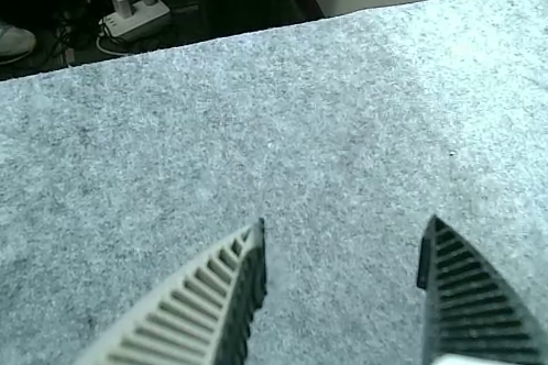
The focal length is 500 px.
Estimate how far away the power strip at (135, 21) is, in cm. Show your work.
True size ~ 13.5 cm
Opposite edges: (110, 33), (167, 8)
Size in pixels = sqrt((167 - 110)**2 + (33 - 8)**2) = 62 px
Depth = focal length * true size / size in pixels = 500 * 13.5 / 62 = 108.9 cm
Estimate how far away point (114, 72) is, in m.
0.275
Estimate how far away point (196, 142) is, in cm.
25.8
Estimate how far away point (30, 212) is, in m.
0.230
